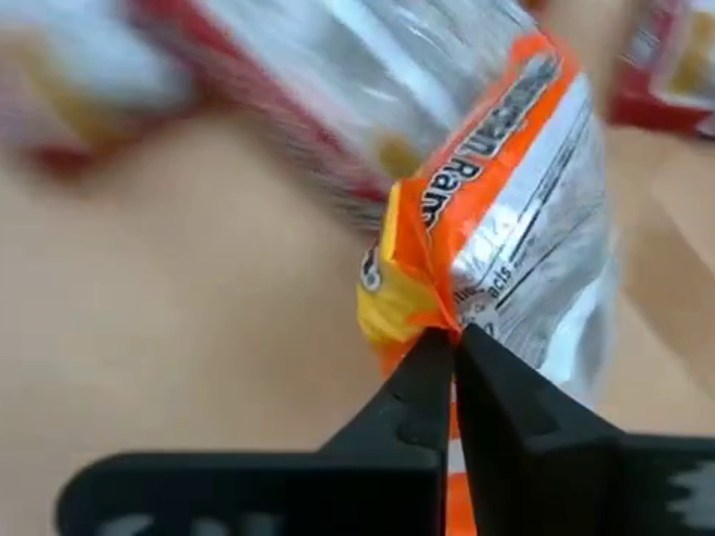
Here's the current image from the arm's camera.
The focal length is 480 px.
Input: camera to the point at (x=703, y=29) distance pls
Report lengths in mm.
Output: Its depth is about 204 mm.
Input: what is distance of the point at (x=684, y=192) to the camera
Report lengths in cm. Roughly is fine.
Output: About 23 cm from the camera.
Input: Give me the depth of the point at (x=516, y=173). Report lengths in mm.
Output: About 121 mm from the camera.
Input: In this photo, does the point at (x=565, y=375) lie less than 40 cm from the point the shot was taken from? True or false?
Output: True.
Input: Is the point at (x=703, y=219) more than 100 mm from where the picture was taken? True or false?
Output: True.
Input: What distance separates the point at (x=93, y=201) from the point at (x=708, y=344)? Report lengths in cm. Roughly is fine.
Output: Best guess: 28 cm.
